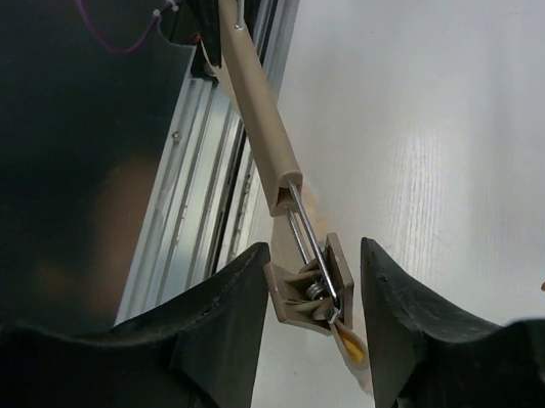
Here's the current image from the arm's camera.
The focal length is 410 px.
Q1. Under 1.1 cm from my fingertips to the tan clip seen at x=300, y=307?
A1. no

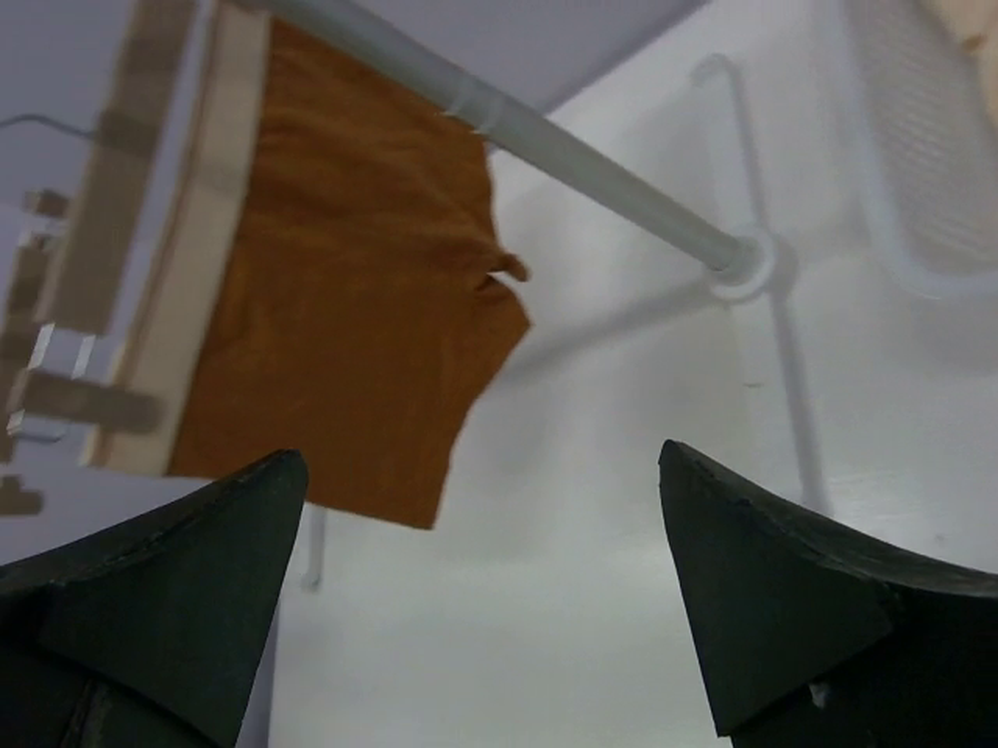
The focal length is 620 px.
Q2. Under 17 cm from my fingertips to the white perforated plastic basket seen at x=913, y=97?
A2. no

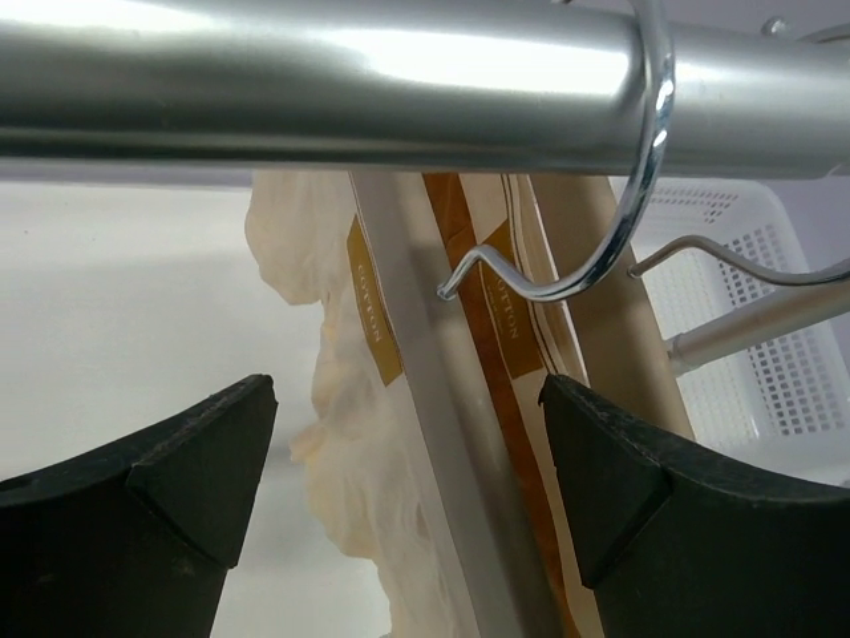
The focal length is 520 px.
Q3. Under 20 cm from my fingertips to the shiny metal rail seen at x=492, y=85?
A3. yes

